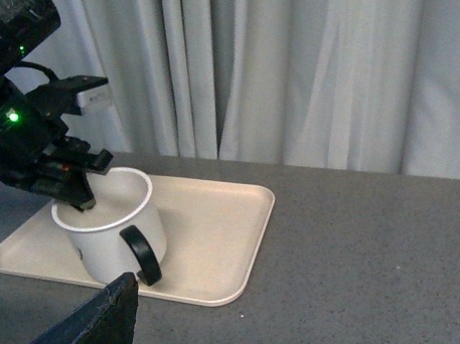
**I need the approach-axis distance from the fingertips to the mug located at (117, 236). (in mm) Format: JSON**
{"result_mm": 234}

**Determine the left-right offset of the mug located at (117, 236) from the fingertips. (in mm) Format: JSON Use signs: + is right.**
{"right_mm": -155}

